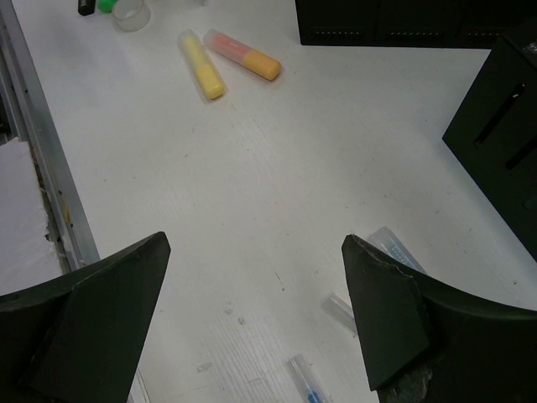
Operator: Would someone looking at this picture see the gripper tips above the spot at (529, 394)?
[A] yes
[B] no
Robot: [A] yes
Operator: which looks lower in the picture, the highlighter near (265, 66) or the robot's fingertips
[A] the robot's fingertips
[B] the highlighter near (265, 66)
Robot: [A] the robot's fingertips
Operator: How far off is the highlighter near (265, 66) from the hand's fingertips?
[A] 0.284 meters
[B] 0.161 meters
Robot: [A] 0.284 meters
